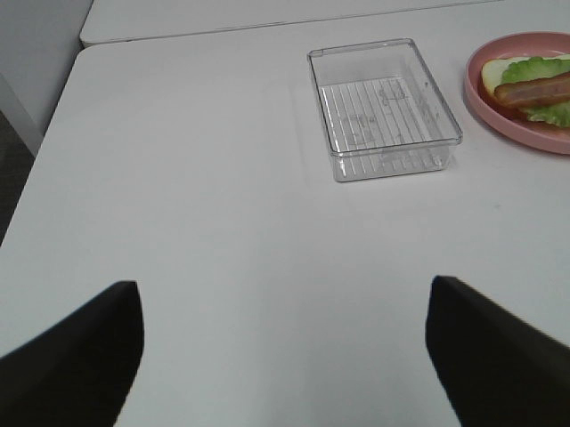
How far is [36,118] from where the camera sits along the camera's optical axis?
0.570m

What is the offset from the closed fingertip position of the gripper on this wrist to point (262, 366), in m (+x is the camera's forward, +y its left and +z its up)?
(0.233, 0.017, -0.107)

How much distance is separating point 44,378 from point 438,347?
0.089 meters

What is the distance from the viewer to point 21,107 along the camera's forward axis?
546mm

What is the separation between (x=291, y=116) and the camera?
555mm

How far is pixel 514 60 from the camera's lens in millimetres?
557

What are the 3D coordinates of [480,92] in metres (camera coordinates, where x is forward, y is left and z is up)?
(0.534, -0.238, 0.122)

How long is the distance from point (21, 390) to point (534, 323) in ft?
1.278

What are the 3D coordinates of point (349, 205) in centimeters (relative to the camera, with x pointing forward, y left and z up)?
(45.6, -6.9, -1.2)

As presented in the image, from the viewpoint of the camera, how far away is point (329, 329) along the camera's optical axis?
0.370 metres

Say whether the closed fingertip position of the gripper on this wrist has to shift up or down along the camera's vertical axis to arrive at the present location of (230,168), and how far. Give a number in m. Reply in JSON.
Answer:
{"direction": "up", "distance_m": 0.061}

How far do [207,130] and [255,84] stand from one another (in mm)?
105

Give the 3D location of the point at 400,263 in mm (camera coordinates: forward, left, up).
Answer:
(407, -108, -65)

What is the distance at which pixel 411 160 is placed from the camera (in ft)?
1.528

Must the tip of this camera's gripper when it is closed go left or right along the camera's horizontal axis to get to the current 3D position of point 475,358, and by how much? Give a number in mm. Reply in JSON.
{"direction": "right", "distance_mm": 42}

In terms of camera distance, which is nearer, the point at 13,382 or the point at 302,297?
the point at 13,382

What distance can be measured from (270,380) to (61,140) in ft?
1.313

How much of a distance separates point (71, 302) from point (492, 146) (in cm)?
46.2

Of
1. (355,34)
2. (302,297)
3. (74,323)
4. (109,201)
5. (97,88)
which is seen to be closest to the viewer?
(74,323)

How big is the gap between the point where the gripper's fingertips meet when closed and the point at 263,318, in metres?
0.271

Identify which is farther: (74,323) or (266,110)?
(266,110)

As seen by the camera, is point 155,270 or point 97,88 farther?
point 97,88

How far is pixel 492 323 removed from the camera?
92 millimetres

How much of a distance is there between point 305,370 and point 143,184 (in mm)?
272

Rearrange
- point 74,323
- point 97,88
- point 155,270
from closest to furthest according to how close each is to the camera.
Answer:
point 74,323
point 155,270
point 97,88

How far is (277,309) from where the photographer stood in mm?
385

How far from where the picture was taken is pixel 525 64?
0.537 metres
